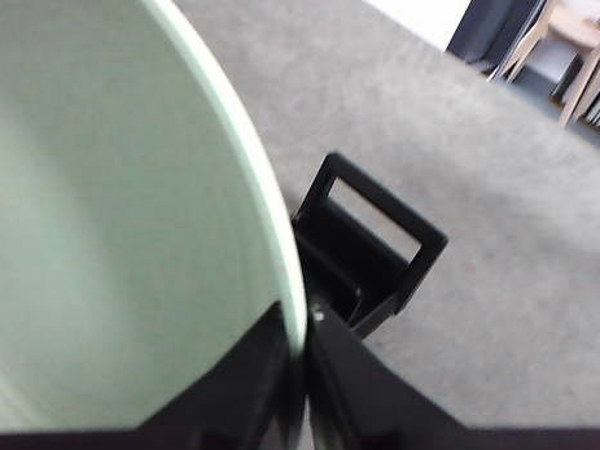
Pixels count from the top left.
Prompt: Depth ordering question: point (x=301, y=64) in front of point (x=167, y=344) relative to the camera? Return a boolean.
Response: false

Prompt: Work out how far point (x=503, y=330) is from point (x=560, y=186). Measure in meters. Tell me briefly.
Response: In the real scene, point (x=503, y=330) and point (x=560, y=186) are separated by 0.324 meters, point to point.

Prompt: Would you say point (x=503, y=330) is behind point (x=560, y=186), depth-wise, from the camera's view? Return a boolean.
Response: false

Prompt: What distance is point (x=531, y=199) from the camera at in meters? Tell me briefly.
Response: Point (x=531, y=199) sits 0.704 meters from the camera.

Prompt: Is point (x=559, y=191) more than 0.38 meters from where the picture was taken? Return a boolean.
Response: true

